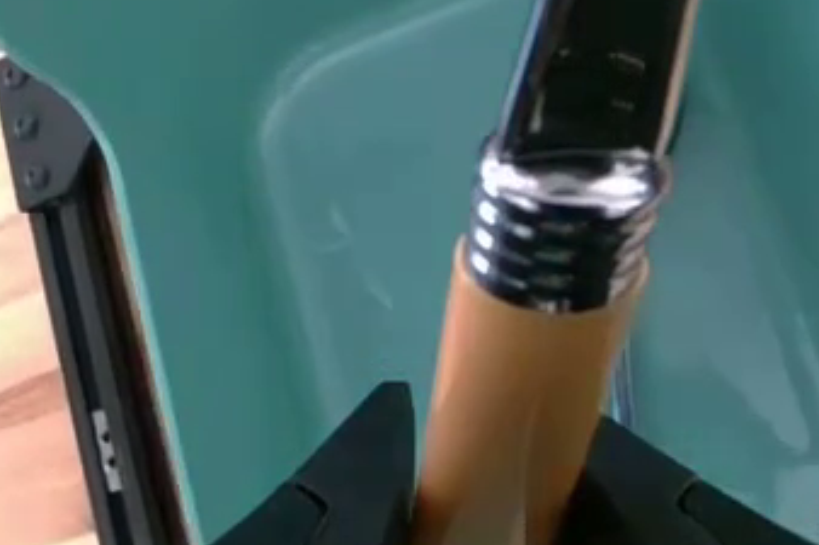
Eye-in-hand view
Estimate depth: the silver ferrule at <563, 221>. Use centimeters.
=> 5.9 centimeters
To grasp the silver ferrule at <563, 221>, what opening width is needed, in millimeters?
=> 14 millimeters
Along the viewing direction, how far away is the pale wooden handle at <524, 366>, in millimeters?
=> 67 millimeters
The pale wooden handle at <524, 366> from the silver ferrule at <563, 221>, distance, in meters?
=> 0.014 meters
